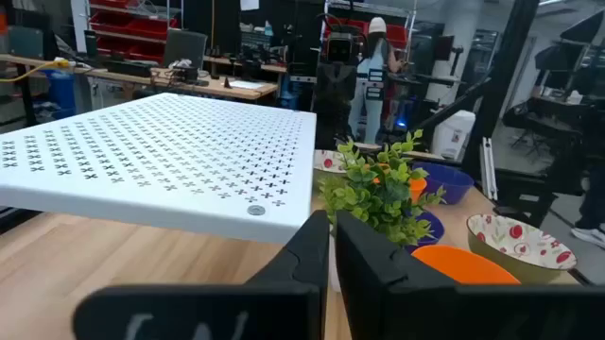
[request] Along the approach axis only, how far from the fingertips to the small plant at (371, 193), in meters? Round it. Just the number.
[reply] 0.16
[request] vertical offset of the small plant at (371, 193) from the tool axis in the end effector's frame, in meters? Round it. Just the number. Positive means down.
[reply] 0.06
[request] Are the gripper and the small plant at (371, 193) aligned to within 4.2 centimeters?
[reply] no
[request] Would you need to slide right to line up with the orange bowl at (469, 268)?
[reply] yes
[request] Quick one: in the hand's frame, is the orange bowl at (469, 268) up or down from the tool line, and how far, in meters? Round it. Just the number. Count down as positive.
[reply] 0.17
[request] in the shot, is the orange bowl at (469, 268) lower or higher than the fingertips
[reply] lower
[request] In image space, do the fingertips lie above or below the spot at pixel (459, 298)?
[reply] above
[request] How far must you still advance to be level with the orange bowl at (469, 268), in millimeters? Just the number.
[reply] 203
